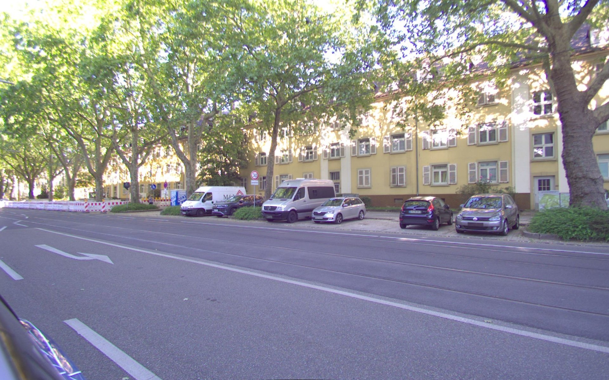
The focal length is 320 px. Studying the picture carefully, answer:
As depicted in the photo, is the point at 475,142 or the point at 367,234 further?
the point at 475,142

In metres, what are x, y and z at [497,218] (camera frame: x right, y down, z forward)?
(7.37, 1.09, 11.81)

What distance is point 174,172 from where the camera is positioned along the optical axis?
165 ft

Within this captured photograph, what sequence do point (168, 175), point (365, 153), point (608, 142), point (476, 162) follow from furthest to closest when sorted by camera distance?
point (168, 175) → point (365, 153) → point (476, 162) → point (608, 142)

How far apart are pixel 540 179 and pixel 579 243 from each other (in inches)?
548

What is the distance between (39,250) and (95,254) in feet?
7.18

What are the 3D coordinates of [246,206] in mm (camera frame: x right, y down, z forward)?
(-3987, 1303, 23920)

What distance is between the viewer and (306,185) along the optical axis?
19605 mm

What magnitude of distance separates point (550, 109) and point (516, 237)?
18.3m

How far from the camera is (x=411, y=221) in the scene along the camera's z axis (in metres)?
14.1

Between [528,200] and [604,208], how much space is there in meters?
12.4

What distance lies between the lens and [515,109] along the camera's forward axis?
74.3ft

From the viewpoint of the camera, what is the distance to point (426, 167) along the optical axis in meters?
26.6

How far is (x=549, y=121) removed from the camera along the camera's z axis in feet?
70.3

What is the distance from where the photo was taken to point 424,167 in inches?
1051

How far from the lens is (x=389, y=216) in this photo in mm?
21828

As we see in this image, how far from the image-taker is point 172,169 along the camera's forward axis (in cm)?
5096

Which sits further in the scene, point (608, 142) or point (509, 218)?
point (608, 142)

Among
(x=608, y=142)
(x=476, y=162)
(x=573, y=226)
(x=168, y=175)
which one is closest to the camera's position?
(x=573, y=226)

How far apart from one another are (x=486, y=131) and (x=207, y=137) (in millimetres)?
30491

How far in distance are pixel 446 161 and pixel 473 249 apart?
19220mm

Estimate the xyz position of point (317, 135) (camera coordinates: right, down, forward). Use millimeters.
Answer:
(1851, -5510, 33720)

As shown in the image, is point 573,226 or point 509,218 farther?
point 509,218
